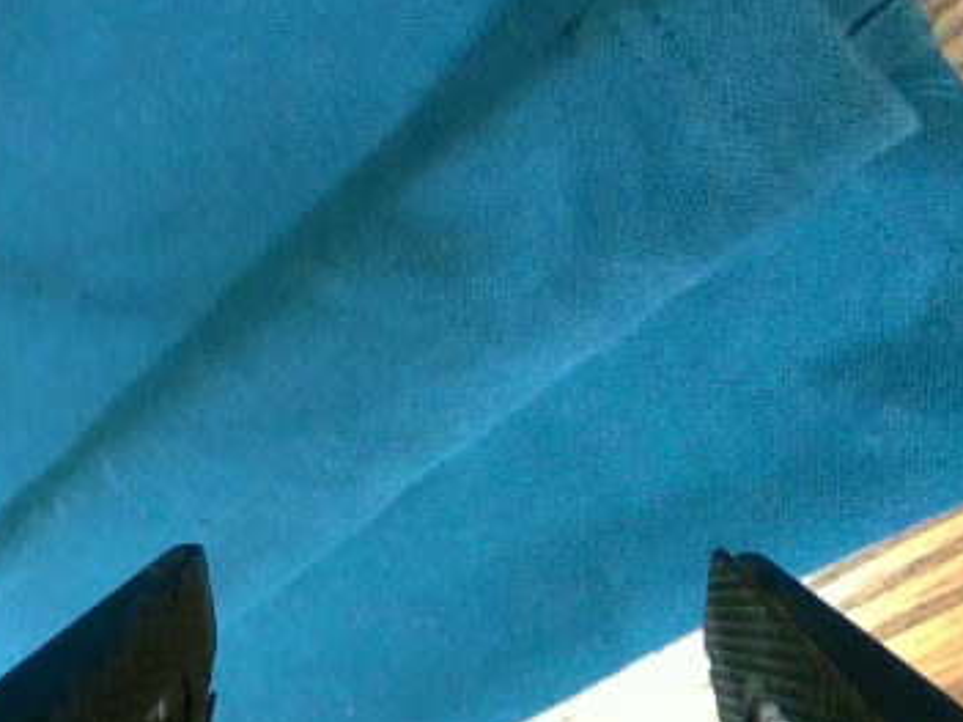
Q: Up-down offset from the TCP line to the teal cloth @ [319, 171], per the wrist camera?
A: 16 mm up
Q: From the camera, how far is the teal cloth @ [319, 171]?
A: 171 mm
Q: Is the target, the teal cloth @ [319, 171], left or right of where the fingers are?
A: left
